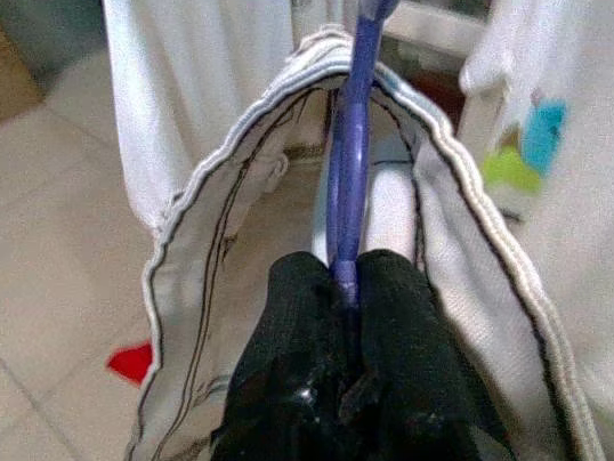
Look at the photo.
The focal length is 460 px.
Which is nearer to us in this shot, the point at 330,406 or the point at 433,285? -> The point at 330,406
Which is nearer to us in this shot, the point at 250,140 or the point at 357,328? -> The point at 357,328
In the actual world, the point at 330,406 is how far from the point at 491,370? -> 0.038m
